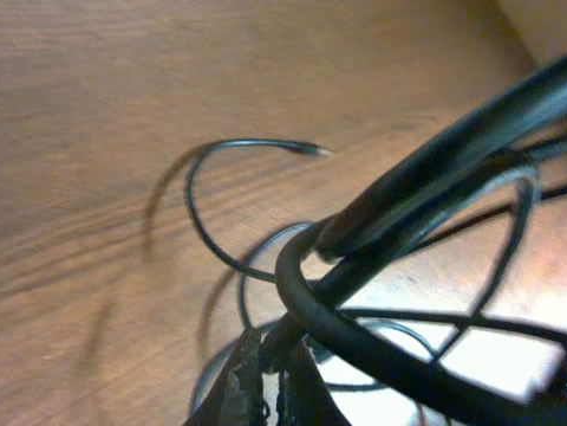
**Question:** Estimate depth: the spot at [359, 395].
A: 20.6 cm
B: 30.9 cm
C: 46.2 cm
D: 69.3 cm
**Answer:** B

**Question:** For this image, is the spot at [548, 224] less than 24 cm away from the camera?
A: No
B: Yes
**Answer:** A

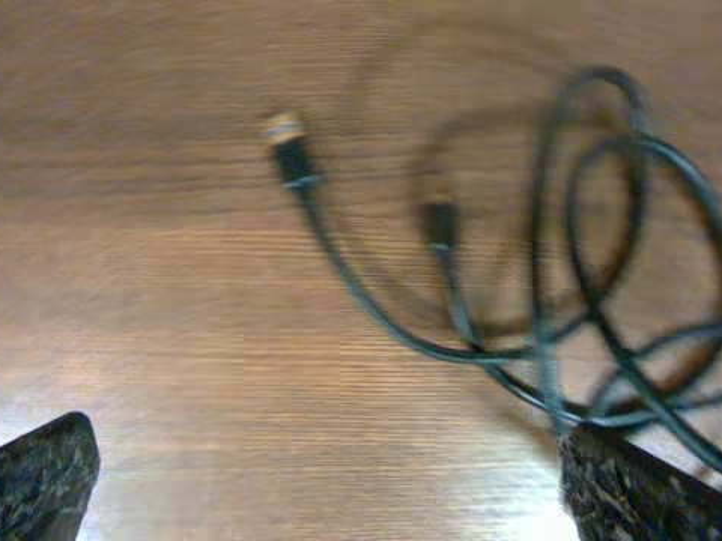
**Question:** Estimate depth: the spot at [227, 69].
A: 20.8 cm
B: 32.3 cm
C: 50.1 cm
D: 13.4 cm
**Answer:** A

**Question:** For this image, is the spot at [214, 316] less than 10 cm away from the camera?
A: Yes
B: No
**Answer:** B

